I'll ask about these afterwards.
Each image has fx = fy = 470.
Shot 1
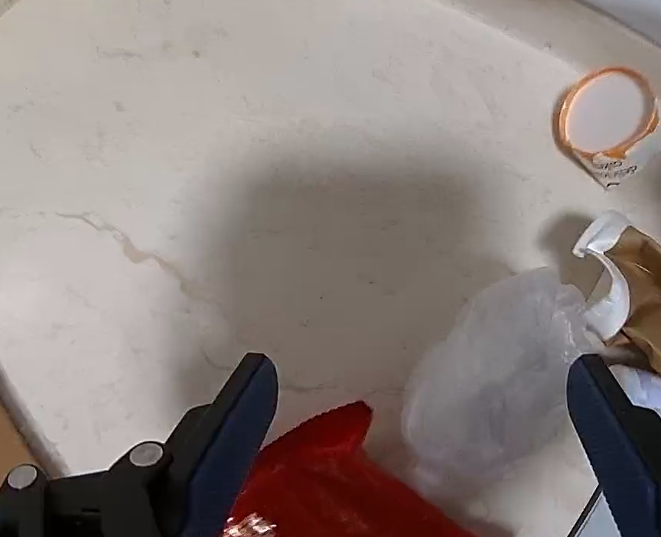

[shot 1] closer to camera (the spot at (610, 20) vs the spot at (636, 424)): The spot at (636, 424).
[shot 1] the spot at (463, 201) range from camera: 19.5 cm.
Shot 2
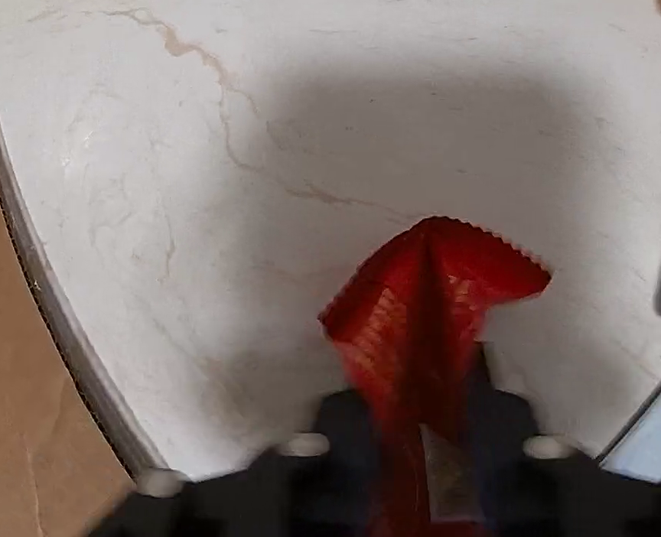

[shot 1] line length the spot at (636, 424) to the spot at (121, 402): 17.6 cm.
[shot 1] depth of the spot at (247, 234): 19.8 cm.
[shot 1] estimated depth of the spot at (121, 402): 17.3 cm.
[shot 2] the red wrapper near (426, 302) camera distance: 11.1 cm.
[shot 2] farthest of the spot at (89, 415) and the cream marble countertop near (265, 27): The cream marble countertop near (265, 27).
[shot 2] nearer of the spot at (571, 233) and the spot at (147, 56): The spot at (571, 233).
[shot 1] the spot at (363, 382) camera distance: 17.0 cm.
